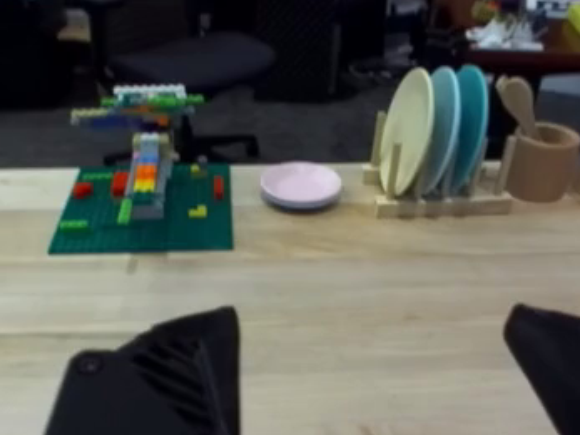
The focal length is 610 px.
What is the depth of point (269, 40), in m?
3.133
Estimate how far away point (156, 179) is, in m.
0.514
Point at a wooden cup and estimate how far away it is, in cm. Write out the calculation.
Pixel: (539, 164)
Edge pixels: (532, 202), (548, 123)
Size in the image = √((548 - 532)² + (202 - 123)²) = 81 px
True size ≈ 8.1 cm
Depth = focal length × true size / size in the image = 610 × 8.1 / 81 = 61.0 cm
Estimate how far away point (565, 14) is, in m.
1.437
